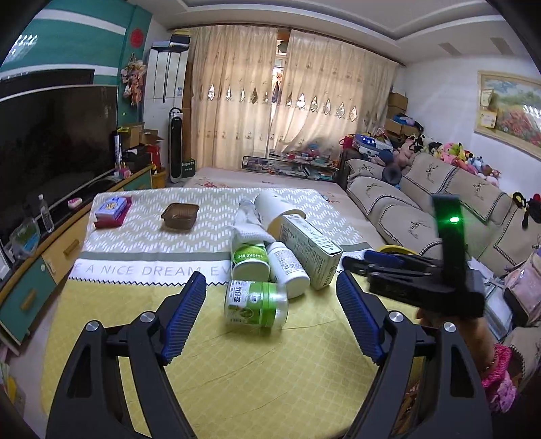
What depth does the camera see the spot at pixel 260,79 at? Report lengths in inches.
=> Close to 93.9 inches.
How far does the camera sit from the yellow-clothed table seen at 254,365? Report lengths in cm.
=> Maybe 18.9 centimeters.
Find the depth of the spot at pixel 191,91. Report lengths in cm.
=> The camera is 232.6 centimeters from the spot at pixel 191,91.
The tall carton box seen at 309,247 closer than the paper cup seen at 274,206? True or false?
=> True.
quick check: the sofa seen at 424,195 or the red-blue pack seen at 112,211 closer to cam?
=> The red-blue pack is closest.
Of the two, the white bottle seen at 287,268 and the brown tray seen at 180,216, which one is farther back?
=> Looks like the brown tray.
